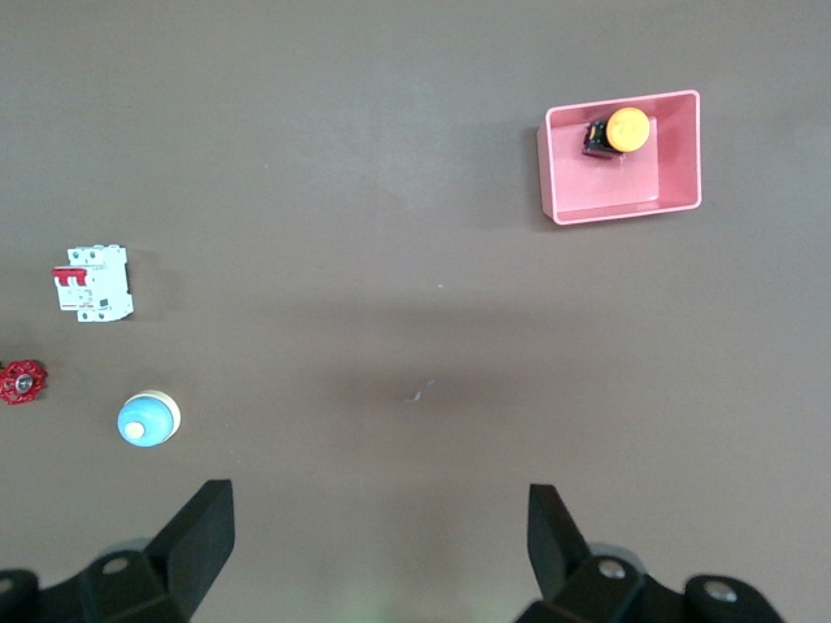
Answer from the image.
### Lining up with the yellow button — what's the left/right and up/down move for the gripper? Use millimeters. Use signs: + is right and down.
[+205, -195]

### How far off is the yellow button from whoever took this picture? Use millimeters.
456

